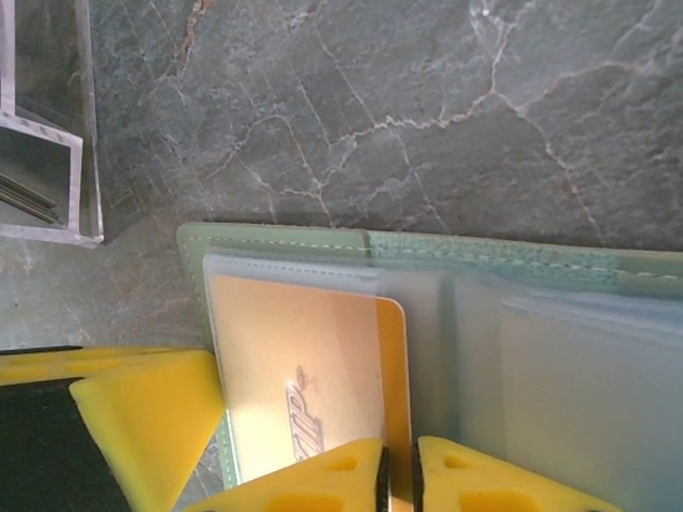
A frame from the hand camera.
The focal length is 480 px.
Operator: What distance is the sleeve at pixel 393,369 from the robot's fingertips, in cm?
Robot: about 1.8 centimeters
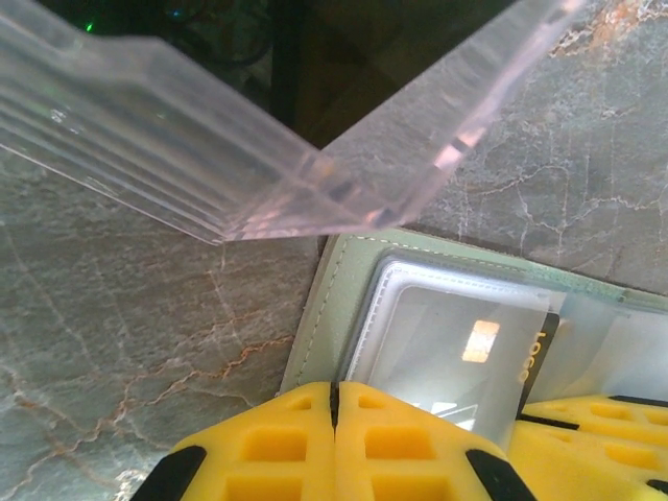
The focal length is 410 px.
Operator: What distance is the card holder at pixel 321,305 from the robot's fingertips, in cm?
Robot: about 2.4 centimeters
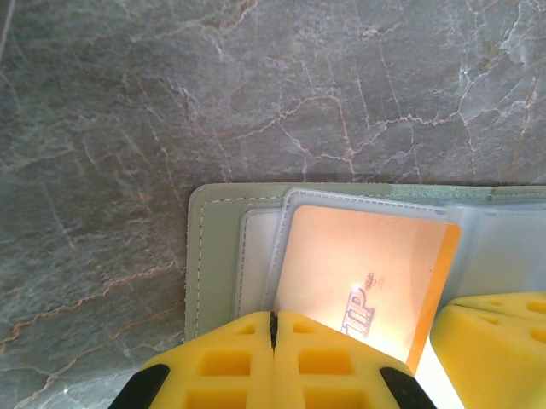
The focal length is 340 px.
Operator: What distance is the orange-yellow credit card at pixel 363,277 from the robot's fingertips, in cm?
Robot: about 3.0 centimeters
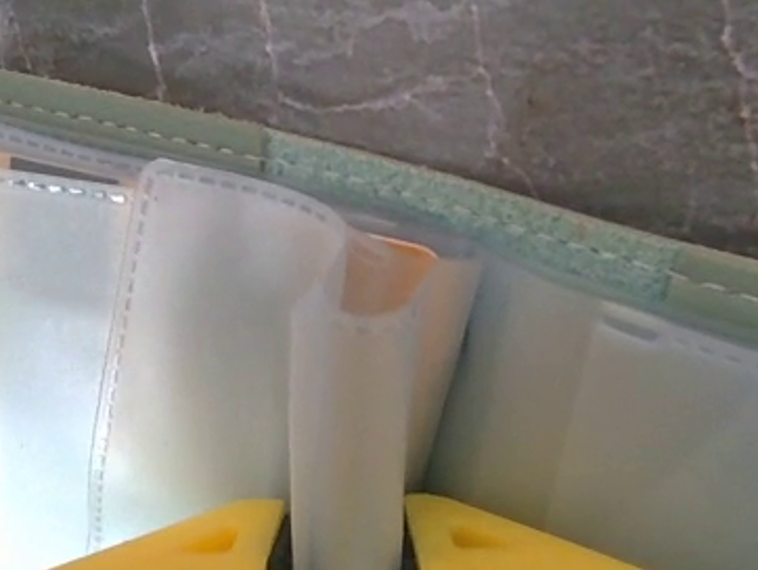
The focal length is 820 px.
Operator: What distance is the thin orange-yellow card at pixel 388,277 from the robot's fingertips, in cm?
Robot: about 3.3 centimeters
